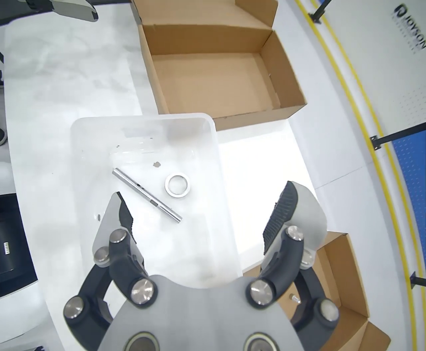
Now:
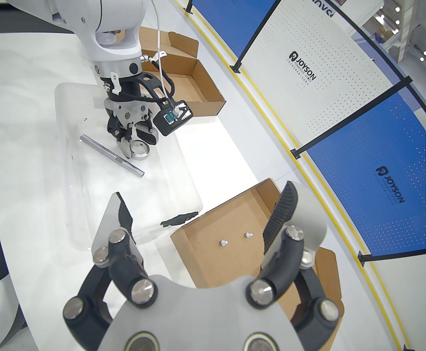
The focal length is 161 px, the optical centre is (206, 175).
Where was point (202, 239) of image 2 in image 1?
hidden
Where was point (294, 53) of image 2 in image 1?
[402, 6]
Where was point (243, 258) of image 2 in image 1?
hidden
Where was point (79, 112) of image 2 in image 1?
[108, 139]
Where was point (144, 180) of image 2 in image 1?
[181, 227]
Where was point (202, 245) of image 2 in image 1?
hidden
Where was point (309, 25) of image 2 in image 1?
out of view
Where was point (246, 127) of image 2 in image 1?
[315, 103]
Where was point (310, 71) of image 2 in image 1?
[421, 36]
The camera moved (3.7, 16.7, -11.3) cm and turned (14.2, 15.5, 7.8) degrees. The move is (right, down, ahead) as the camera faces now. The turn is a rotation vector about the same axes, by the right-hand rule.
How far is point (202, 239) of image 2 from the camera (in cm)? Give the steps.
In image 1: hidden, so can't triangulate
Depth ~ 36.3 cm
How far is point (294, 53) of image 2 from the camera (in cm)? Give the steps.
In image 1: (402, 6)
Lens distortion: too large to triangulate
Depth ~ 154.1 cm
